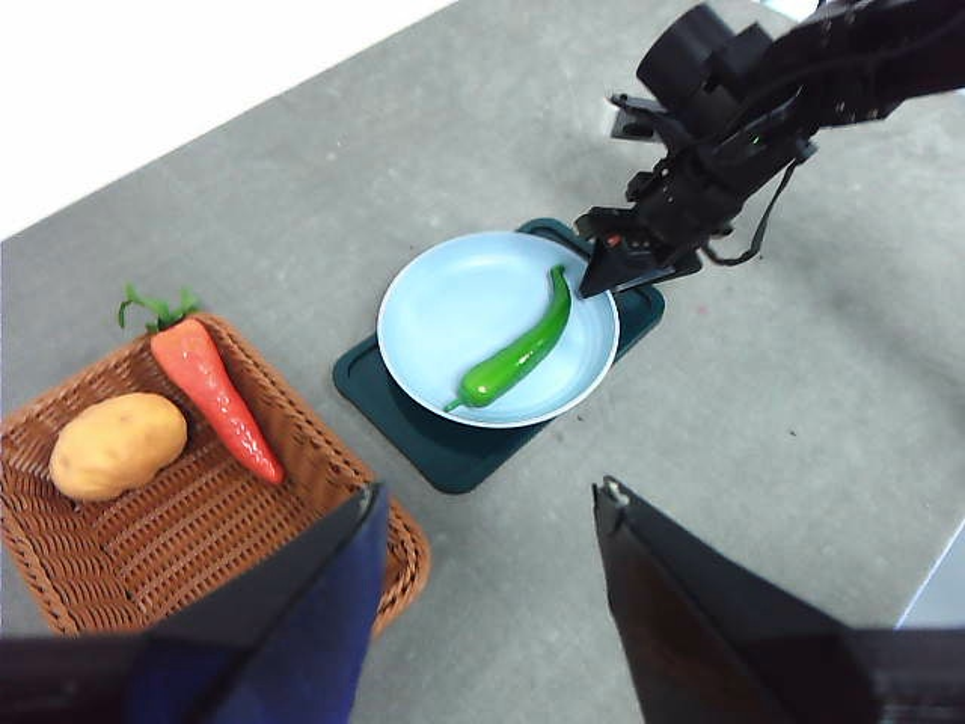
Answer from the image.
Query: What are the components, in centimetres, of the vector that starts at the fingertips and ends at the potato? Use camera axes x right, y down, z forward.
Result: (-25.5, 2.9, 33.1)
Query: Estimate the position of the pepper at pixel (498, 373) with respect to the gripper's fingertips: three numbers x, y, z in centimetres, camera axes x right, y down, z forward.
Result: (0.4, -1.9, 40.9)
